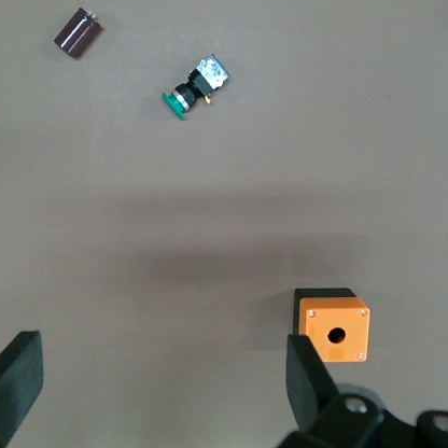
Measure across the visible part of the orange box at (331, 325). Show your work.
Actual size ≈ 9.0 cm
Opposite edges: (331, 289), (331, 361)
Size in pixels = 361 - 289 = 72 px
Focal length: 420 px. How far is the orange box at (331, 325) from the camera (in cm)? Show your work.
Distance = focal length · actual size / size in pixels = 420 · 9.0 / 72 = 52.5 cm
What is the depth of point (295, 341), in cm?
14.0
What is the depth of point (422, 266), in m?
0.56
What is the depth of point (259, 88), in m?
0.52
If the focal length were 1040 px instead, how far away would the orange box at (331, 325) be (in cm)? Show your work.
Distance = focal length · actual size / size in pixels = 1040 · 9.0 / 72 = 130.0 cm
